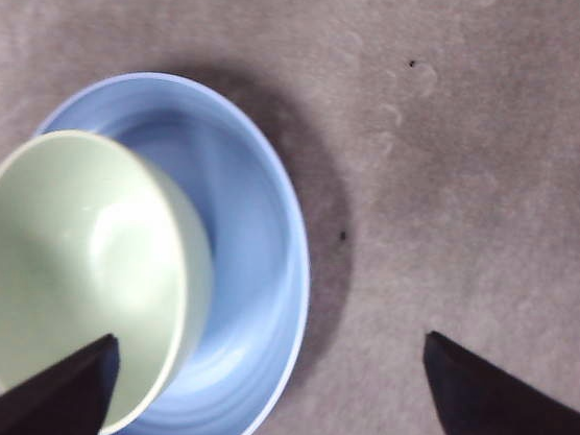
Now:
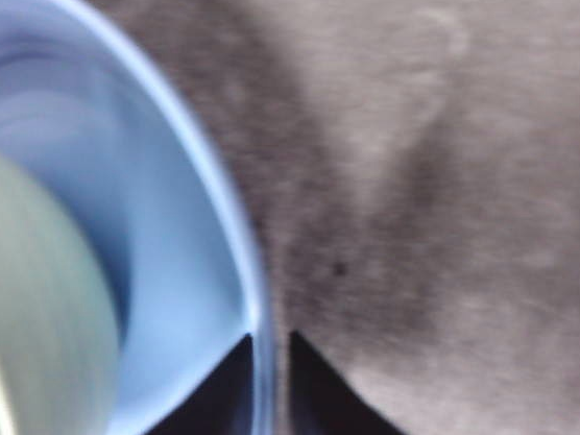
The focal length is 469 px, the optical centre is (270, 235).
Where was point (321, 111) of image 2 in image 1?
[333, 151]
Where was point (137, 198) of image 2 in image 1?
[223, 203]
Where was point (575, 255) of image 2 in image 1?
[458, 215]
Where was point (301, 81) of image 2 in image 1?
[322, 137]
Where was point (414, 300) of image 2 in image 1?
[383, 248]
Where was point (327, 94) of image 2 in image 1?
[335, 143]
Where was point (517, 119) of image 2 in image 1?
[427, 152]
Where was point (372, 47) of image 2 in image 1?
[358, 120]
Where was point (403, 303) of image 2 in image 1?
[377, 250]
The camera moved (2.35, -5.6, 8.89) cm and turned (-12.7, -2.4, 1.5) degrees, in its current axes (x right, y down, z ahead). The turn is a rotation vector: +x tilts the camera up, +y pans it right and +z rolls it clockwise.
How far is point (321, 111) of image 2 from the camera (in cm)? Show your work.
Match in image 1: (333, 151)
Lens distortion: small
With the camera's turn undone = (333, 151) rotated by (12.7, 2.4, -1.5) degrees = (354, 34)
Shift in y = 34 - 111 = -77 px
Pixels from centre = 34 - 235 = -201 px
Depth = (focal length × move down - pixels from centre × move ahead) / shift = (469 × (-5.6) - (-201) × 8.89) / (-77) = (-2626.4 - (-1786.89)) / (-77) = -839.51 / (-77) = 10.9 cm
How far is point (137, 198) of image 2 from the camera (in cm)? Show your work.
Match in image 1: (223, 203)
Lens distortion: small
With the camera's turn undone = (223, 203) rotated by (12.7, 2.4, -1.5) degrees = (239, 97)
Shift in x = 239 - 137 = 102 px
Pixels from centre = 239 - 270 = -31 px
Depth = (focal length × move right - pixels from centre × move ahead) / shift = (469 × 2.35 - (-31) × 8.89) / 102 = (1102.15 - (-275.59)) / 102 = 1377.74 / 102 = 13.5 cm
